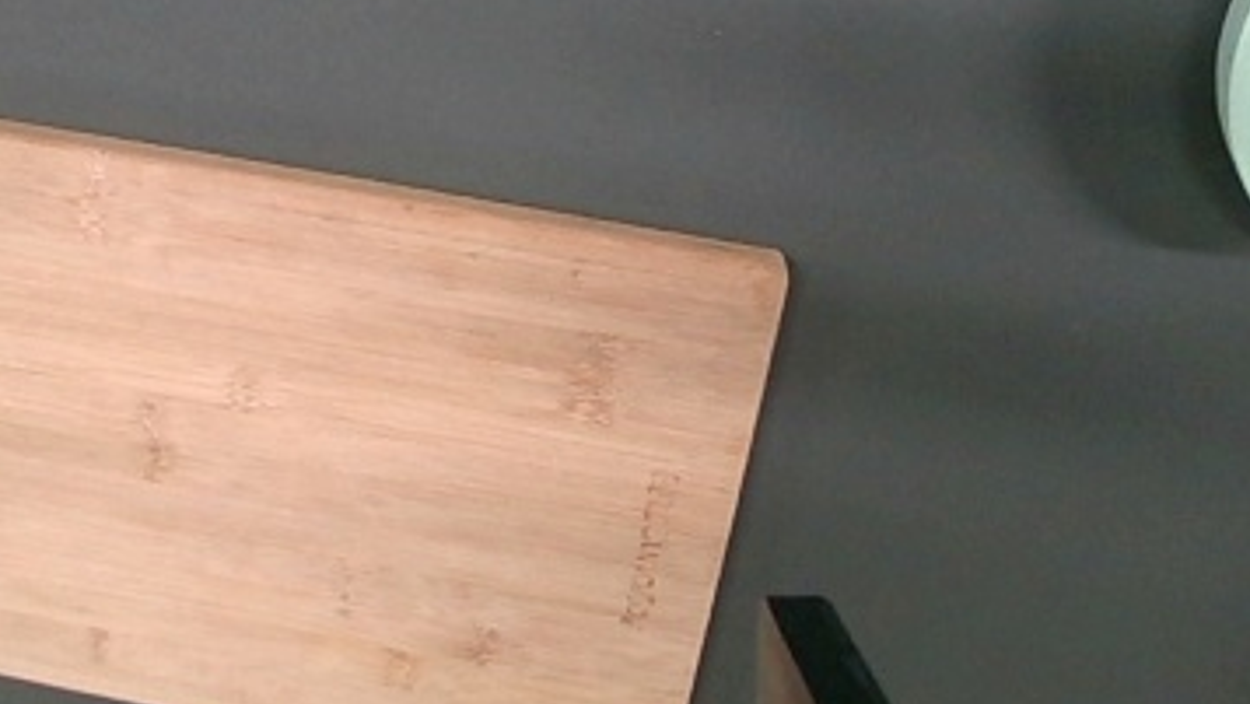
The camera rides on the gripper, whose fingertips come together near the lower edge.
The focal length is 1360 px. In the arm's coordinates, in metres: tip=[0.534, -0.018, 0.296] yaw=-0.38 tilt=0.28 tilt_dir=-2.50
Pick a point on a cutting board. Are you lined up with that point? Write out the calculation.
Cutting board: at (299, 443)
Going straight down, the gripper lands at: (558, 71)
Offset right in the picture ≈ -0.093 m
Offset up in the picture ≈ -0.137 m
Picture right, in the arm's axes = (cos(yaw), sin(yaw)) = (cos(-0.38), sin(-0.38)) = (0.929, -0.371)
Picture up, in the arm's axes = (-sin(yaw), cos(yaw)) = (0.371, 0.929)
Move = offset right × picture right + offset up × picture up = -0.093 × (0.929, -0.371) + (-0.137) × (0.371, 0.929) = (-0.137, -0.093) m
Target = tip + move = (0.534, -0.018) + (-0.137, -0.093) = (0.397, -0.111) m
Distance to move = √((-0.137)² + (-0.093)²) = 0.166 m
Lined up (within 0.02 m)? 0.166 ≥ 0.02, so no
